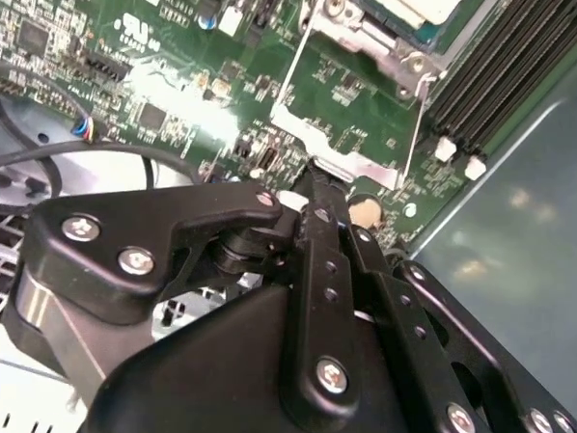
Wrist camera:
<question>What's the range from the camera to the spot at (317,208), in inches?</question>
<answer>5.0</answer>
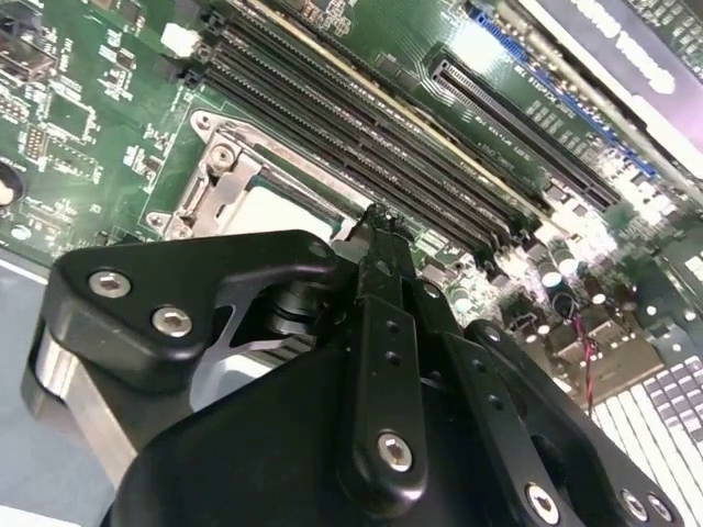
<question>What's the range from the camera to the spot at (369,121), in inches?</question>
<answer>6.3</answer>
